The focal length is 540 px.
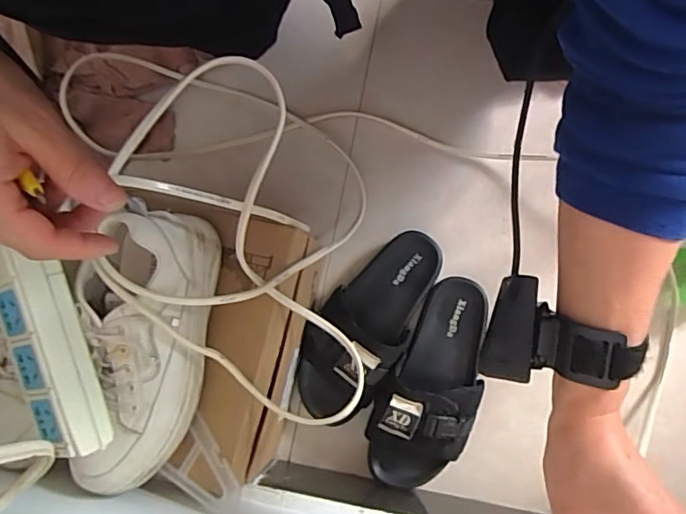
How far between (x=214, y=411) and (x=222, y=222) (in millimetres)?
178

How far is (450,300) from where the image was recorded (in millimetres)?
634

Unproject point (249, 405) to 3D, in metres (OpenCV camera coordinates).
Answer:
(-0.086, 0.138, 0.513)

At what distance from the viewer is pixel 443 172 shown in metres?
0.684

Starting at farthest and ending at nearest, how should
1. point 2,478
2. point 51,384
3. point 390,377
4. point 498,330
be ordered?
1. point 390,377
2. point 2,478
3. point 51,384
4. point 498,330

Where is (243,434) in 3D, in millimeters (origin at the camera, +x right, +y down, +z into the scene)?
(-91, 164, 513)

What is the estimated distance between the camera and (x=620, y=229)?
310 mm

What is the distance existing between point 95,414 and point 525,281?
1.115 ft

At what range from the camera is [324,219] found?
0.687 m

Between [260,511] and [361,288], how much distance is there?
0.258 meters

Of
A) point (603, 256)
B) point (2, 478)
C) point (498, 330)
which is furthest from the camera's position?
point (2, 478)

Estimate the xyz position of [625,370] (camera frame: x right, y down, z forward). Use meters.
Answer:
(0.175, 0.070, 0.322)

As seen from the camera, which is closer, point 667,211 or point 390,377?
point 667,211

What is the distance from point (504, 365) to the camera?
35.7cm

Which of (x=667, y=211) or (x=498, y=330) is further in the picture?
(x=498, y=330)

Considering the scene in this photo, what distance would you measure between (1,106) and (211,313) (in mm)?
290

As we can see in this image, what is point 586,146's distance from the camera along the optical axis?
31.3 centimetres

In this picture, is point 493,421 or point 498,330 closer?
point 498,330

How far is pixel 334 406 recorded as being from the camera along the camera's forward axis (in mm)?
627

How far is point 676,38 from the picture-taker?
9.22 inches

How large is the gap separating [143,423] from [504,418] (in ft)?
1.309

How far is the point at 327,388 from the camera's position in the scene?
0.628m

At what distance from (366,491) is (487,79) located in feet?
1.756
